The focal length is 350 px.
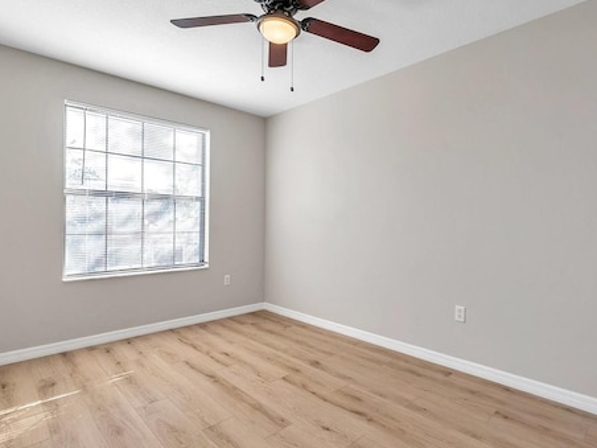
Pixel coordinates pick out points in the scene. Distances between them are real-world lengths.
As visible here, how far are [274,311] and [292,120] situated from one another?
2.40 m

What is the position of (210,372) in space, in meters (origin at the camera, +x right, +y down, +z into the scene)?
(-0.67, 1.14, 2.72)

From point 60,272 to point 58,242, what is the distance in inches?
10.5

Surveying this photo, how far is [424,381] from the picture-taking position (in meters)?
2.50

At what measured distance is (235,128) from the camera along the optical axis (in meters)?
4.37

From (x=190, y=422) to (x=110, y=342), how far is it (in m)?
1.77

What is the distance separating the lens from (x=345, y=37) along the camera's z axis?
2.04m

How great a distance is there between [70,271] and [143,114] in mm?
1670

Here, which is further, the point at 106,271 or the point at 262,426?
the point at 106,271

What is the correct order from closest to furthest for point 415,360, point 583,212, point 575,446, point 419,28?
point 575,446 → point 583,212 → point 419,28 → point 415,360

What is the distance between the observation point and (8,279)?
2.95 meters

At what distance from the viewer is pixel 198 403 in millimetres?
2249

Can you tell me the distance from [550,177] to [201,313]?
142 inches

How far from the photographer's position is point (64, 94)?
3202mm

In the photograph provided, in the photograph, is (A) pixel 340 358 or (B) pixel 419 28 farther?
(A) pixel 340 358

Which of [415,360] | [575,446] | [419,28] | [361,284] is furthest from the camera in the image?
[361,284]

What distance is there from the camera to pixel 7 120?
2.94 meters

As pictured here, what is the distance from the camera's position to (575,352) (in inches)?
82.7

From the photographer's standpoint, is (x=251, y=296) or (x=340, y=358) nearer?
(x=340, y=358)

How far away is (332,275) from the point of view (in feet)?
12.3

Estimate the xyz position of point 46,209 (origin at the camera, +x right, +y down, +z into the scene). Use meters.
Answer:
(-2.15, -0.12, 3.12)

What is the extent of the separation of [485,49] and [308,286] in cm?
282

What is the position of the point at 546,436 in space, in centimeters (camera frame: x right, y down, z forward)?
(135, 116, 181)
